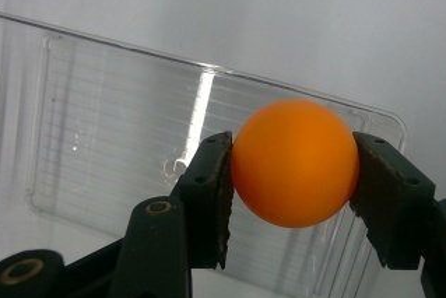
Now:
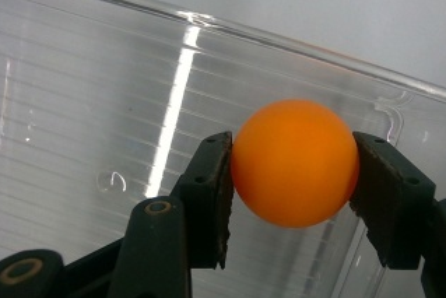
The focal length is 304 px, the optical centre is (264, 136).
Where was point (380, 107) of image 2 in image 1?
[357, 111]
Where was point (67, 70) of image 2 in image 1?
[144, 93]
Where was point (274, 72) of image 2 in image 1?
[282, 89]
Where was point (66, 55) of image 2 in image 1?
[143, 83]
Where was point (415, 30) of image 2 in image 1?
[376, 57]
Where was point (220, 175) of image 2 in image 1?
on the gripper
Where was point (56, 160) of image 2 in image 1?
[136, 154]
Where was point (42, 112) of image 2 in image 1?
[127, 122]
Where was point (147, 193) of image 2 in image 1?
hidden
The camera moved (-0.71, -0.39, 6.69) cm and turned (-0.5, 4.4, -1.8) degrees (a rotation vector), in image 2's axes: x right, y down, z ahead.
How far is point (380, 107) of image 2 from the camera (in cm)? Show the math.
Match in image 1: (357, 111)
Lens distortion: small
With the camera's turn undone = (357, 111) rotated by (0.5, -4.4, 1.8) degrees = (333, 111)
Parallax in x = 333 - 380 = -47 px
Pixels from centre = 333 - 264 = 69 px
Depth = (focal length * move right - pixels from centre * move ahead) / parallax = (304 * (-0.71) - 69 * 6.69) / (-47) = (-215.84 - 461.61) / (-47) = -677.45 / (-47) = 14.4 cm
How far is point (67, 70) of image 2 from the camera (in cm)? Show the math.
Match in image 1: (144, 93)
Lens distortion: small
With the camera's turn undone = (144, 93) rotated by (0.5, -4.4, 1.8) degrees = (117, 85)
Parallax in x = 117 - 67 = 50 px
Pixels from centre = 117 - 264 = -147 px
Depth = (focal length * move right - pixels from centre * move ahead) / parallax = (304 * (-0.71) - (-147) * 6.69) / 50 = (-215.84 - (-983.43)) / 50 = 767.59 / 50 = 15.4 cm
